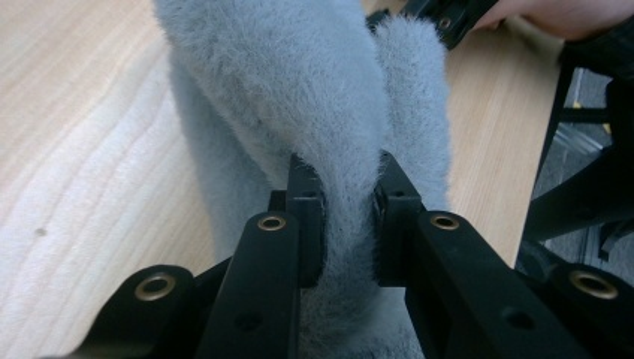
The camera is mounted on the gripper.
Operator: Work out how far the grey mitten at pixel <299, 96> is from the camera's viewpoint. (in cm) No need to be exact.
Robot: ~10 cm
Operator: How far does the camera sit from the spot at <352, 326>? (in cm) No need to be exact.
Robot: ~10 cm
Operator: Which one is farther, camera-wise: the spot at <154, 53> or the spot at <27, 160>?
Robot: The spot at <154, 53>
